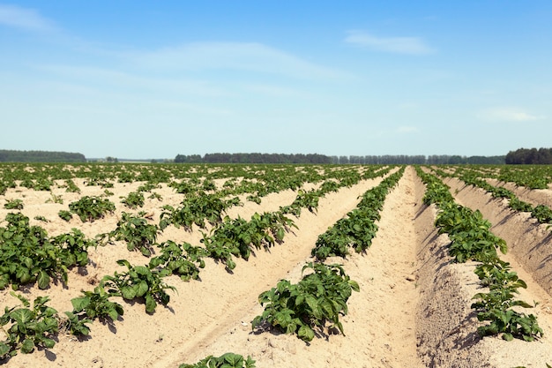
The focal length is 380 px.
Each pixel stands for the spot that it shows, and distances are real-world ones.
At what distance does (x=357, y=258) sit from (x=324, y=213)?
8779 millimetres

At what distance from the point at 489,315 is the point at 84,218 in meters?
12.1

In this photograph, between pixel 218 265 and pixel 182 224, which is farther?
pixel 182 224

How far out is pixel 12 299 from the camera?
21.6 feet

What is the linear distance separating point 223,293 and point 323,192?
1384 cm

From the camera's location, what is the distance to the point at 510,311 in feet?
18.7

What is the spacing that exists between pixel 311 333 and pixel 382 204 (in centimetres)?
1481

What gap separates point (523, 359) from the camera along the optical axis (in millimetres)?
4871

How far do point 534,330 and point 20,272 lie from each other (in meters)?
8.31

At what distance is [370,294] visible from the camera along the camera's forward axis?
28.3 ft

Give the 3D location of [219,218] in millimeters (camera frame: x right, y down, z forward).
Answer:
(-2100, 1270, 14086)

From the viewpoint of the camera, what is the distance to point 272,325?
5801mm

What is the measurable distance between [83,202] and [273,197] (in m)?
9.61

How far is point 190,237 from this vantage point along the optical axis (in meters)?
12.1

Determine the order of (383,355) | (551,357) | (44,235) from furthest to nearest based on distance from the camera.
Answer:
(44,235), (383,355), (551,357)

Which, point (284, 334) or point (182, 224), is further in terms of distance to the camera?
point (182, 224)

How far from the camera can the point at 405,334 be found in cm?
730

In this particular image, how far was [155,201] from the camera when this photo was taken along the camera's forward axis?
1773 centimetres

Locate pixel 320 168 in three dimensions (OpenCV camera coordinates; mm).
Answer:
(8222, -2931, 70438)

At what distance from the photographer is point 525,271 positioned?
11.4 metres

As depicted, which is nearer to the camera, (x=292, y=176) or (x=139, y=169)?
(x=292, y=176)

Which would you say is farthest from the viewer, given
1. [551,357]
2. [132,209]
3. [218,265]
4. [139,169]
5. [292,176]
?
[139,169]

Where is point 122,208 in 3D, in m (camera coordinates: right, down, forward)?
(-6.28, 1.01, 15.56)
